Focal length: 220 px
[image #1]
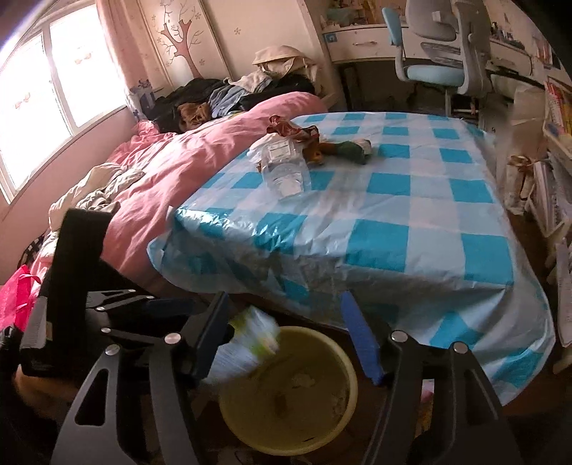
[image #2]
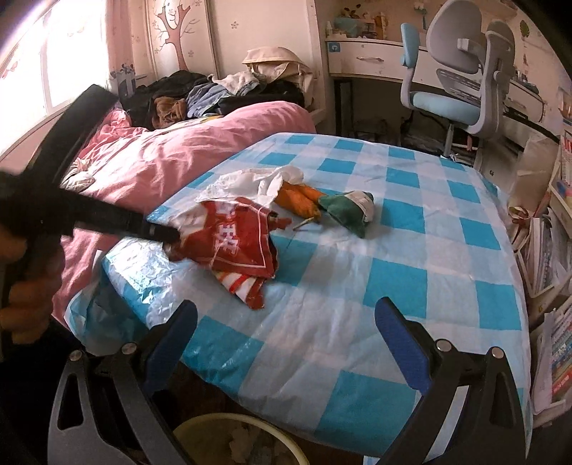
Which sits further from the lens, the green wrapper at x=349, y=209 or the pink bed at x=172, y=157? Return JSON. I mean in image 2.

{"estimate": "pink bed"}

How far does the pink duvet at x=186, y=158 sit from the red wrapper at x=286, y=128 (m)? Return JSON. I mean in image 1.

{"estimate_m": 0.259}

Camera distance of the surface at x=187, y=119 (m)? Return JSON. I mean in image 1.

{"estimate_m": 1.056}

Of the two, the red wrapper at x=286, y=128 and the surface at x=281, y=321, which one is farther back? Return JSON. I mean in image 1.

{"estimate": "surface at x=281, y=321"}

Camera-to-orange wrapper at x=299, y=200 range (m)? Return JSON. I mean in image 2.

{"estimate_m": 0.244}

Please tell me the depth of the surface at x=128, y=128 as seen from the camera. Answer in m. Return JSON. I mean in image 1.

{"estimate_m": 1.083}

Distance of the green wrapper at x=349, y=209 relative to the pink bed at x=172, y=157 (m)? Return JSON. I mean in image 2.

{"estimate_m": 0.353}

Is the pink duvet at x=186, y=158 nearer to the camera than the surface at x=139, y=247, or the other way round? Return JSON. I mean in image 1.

{"estimate": "surface at x=139, y=247"}

